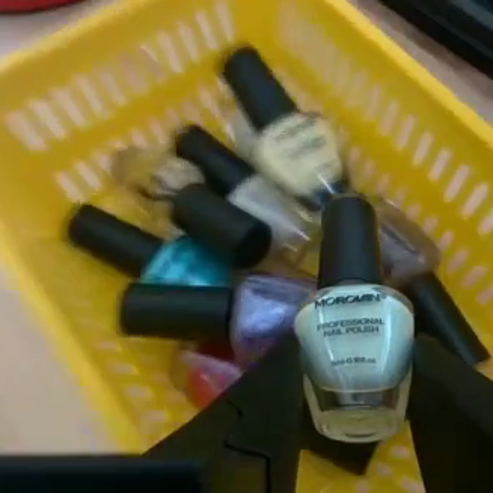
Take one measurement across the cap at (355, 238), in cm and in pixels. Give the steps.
True size ≈ 1.4 cm
Edges: (321, 242), (376, 237)
Apparent size = √((376 - 321)² + (242 - 237)²) = 55 px
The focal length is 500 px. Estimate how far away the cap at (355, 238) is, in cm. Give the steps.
Depth = focal length · true size / apparent size = 500 · 1.4 / 55 = 12.7 cm
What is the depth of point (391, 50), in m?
0.130
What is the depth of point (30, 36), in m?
0.214
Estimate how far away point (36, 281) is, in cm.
10.9
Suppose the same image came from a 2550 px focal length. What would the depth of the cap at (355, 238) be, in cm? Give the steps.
Depth = focal length · true size / apparent size = 2550 · 1.4 / 55 = 64.9 cm
